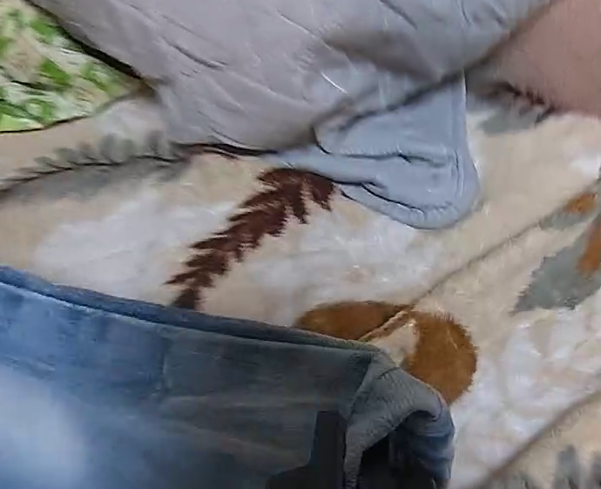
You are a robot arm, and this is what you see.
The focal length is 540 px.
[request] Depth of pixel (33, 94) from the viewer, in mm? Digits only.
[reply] 423
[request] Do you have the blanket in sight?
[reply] Yes.
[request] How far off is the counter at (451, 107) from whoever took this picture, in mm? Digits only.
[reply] No counter in view.
